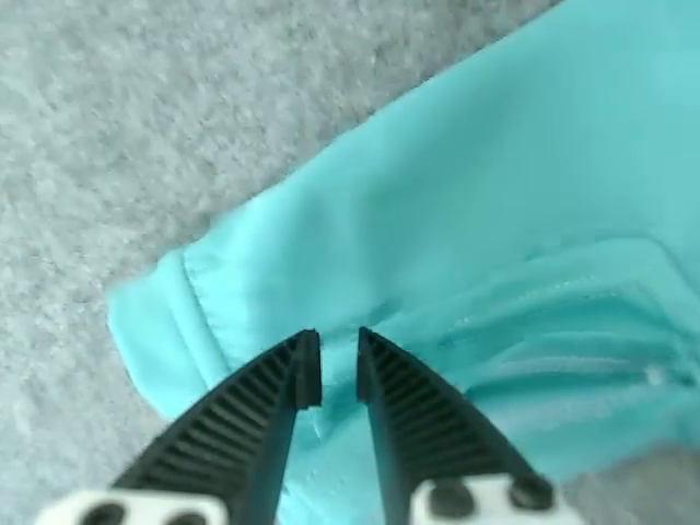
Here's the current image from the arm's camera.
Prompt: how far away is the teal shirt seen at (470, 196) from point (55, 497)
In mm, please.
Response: 197

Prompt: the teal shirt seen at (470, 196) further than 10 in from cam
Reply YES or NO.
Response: NO

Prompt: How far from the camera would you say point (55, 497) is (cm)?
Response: 19.7

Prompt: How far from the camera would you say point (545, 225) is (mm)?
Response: 150

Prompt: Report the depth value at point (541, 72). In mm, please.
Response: 148

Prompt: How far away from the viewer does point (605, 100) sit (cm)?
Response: 14.7

